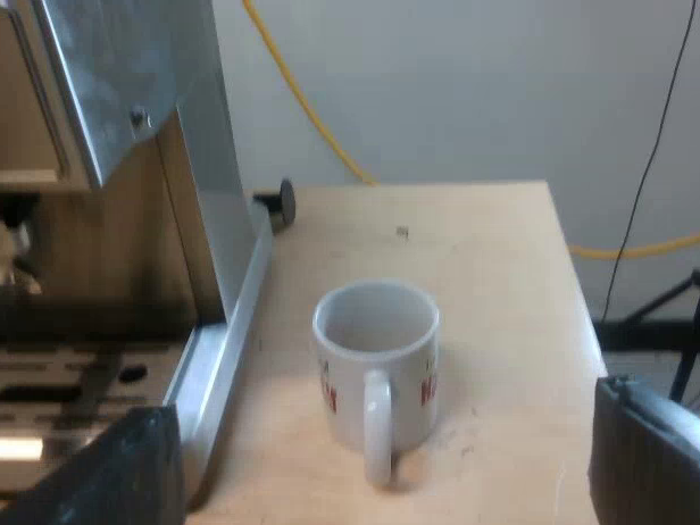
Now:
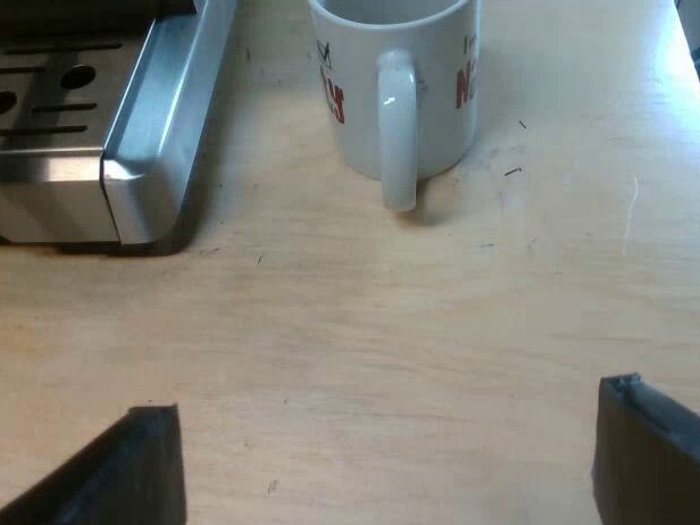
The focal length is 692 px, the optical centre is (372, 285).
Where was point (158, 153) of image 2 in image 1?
[192, 436]
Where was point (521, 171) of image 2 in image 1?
[473, 451]
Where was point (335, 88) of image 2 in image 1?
[331, 389]
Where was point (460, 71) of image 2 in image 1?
[424, 381]
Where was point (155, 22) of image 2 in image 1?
[195, 329]
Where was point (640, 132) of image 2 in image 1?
[563, 422]
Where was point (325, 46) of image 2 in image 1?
[325, 361]
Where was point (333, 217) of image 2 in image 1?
[324, 486]
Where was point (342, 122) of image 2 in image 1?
[335, 412]
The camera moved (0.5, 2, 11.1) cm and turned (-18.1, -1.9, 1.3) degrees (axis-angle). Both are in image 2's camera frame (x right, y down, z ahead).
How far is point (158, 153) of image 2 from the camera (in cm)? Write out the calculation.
Same point in image 1: (192, 436)
Lens distortion: small
Without the rotation = (192, 436) rotated by (18.1, 1.9, -1.3) degrees = (221, 218)
Disparity in y = 218 − 153 = 65 px
Pixels from centre = 218 − 285 = -67 px
Depth = (focal length × move down − pixels from centre × move ahead) ÷ disparity = (692 × 2 − (-67) × 11.1) ÷ 65 = (1384 − (-743.7)) ÷ 65 = 2127.7 ÷ 65 = 32.7 cm
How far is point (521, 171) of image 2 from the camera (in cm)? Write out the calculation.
Same point in image 1: (473, 451)
Lens distortion: small
Without the rotation = (473, 451) rotated by (18.1, 1.9, -1.3) degrees = (495, 227)
Disparity in y = 227 − 171 = 56 px
Pixels from centre = 227 − 285 = -58 px
Depth = (focal length × move down − pixels from centre × move ahead) ÷ disparity = (692 × 2 − (-58) × 11.1) ÷ 56 = (1384 − (-643.8)) ÷ 56 = 2027.8 ÷ 56 = 36.2 cm
